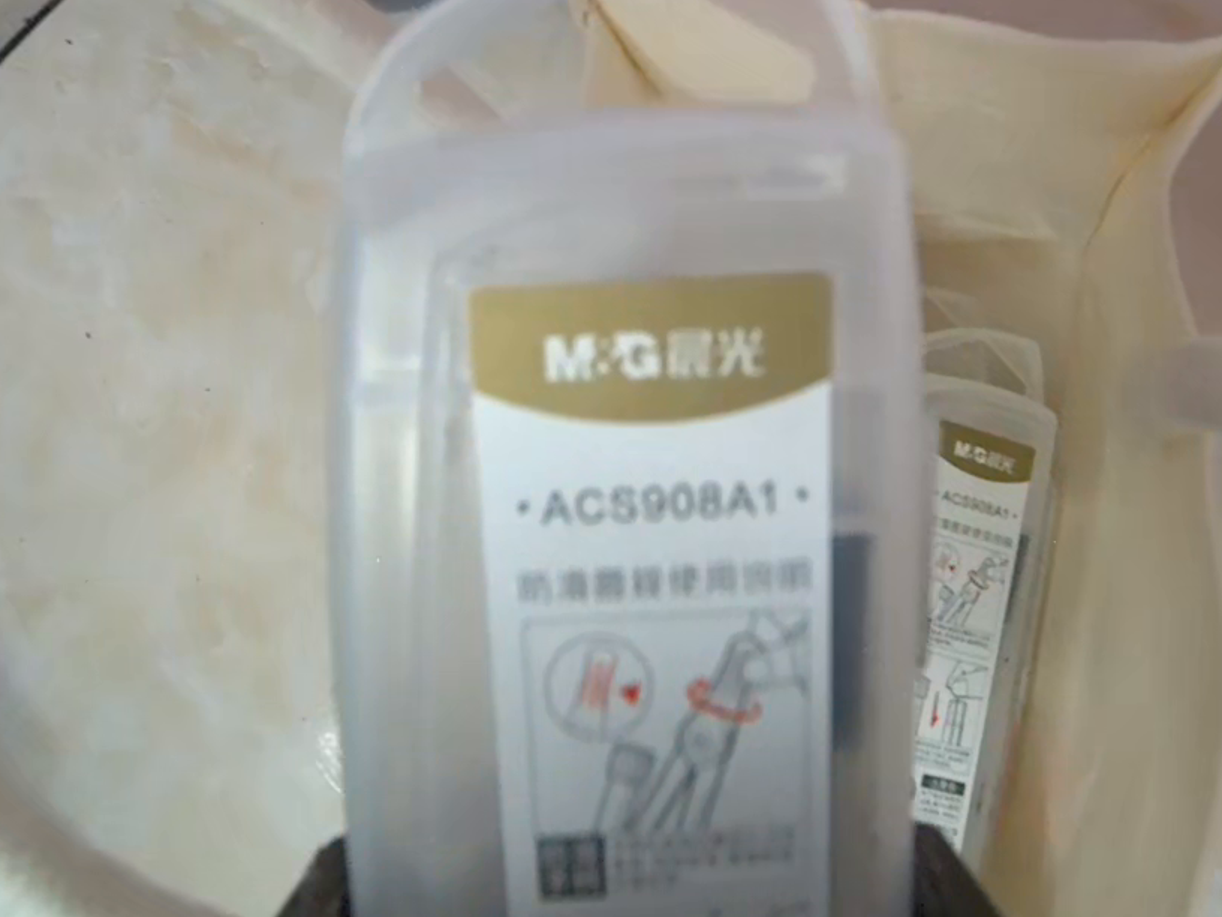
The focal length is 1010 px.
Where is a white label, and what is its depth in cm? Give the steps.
Pixel: (661, 553)
Edges: (499, 768), (828, 765)
Size in the image = √((828 − 499)² + (768 − 765)²) = 329 px
Physical size ≈ 2.4 cm
Distance = focal length × physical size ÷ size in the image = 1010 × 2.4 ÷ 329 = 7.4 cm
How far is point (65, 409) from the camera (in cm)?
37.2
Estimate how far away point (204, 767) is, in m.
0.332
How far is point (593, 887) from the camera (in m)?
0.074
